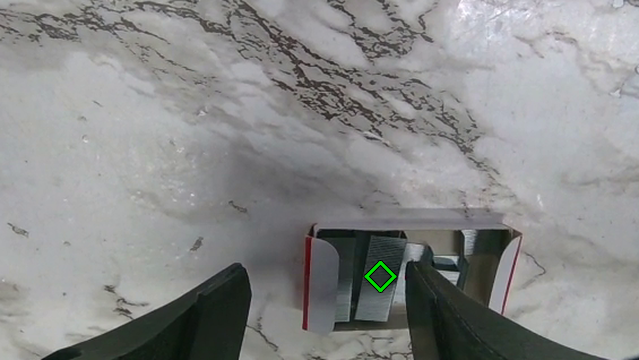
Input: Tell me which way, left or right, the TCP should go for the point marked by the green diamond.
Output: Right!
